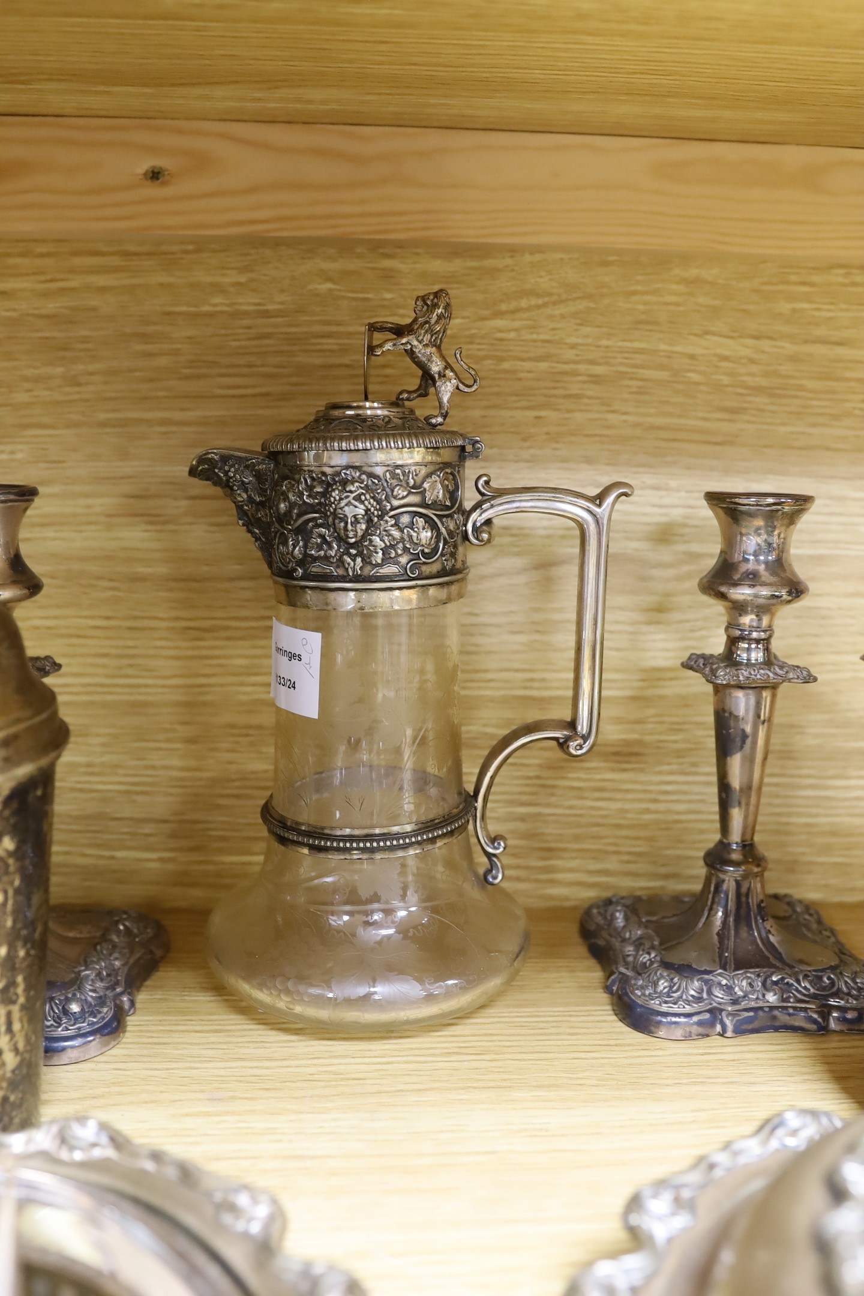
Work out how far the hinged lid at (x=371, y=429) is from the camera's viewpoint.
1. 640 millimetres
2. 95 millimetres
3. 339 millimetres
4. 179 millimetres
1. 640 millimetres

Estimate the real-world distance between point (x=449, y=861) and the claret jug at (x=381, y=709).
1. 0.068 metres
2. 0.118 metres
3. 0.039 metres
1. 0.068 metres

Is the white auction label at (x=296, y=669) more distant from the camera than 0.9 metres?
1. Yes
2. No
2. No

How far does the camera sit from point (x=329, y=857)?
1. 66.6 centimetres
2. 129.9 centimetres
1. 66.6 centimetres

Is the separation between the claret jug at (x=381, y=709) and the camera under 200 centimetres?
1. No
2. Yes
2. Yes

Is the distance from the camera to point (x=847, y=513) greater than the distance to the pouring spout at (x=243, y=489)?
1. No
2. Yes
2. Yes

